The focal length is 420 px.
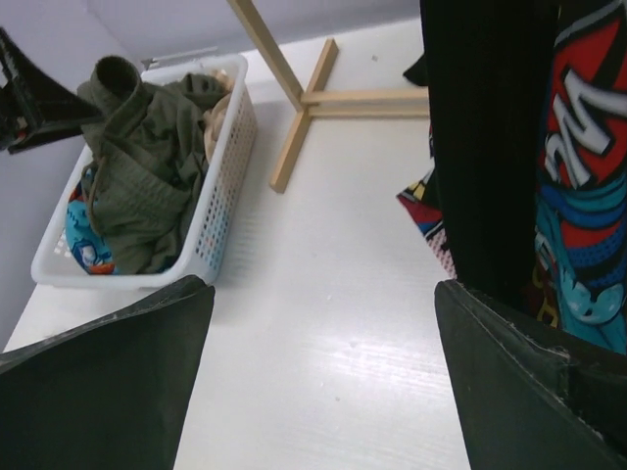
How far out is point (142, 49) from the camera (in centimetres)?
90.0

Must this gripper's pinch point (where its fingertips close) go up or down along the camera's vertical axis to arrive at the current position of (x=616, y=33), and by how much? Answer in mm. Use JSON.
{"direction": "up", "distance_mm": 82}

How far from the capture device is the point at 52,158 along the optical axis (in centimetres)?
78.1

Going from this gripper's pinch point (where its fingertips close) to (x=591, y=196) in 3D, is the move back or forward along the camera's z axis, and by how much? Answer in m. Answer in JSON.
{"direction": "forward", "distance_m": 0.023}

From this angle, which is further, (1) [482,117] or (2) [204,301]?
(1) [482,117]

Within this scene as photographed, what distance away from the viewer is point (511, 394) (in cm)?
8.7

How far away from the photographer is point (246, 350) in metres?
0.502

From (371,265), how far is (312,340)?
107 millimetres

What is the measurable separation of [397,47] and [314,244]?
328 mm

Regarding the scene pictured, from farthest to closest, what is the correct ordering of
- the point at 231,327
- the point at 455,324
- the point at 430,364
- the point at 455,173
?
the point at 231,327, the point at 430,364, the point at 455,173, the point at 455,324

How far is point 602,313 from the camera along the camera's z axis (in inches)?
8.27

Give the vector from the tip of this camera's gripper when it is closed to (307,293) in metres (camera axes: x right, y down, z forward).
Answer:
(-0.010, 0.051, 0.353)

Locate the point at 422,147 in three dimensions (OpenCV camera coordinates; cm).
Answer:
(13.7, -10.9, 52.2)

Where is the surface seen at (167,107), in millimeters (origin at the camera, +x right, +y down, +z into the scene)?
(-191, -167, 556)

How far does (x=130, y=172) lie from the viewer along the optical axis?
1.613 feet

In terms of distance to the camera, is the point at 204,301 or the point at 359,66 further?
the point at 359,66

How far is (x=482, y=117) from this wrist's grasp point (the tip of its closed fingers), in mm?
122

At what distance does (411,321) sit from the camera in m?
0.437

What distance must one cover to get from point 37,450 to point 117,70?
0.593 m

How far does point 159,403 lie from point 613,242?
19.6cm

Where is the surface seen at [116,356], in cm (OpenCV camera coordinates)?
(-3.9, 2.4, 8.6)

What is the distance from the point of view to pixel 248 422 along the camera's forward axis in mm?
461

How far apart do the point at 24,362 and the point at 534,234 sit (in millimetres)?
312

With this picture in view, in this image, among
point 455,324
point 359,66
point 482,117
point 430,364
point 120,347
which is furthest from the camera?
point 359,66

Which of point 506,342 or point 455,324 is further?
point 455,324

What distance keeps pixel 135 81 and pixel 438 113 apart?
0.484 m

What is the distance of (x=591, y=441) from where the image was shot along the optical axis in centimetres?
6.1
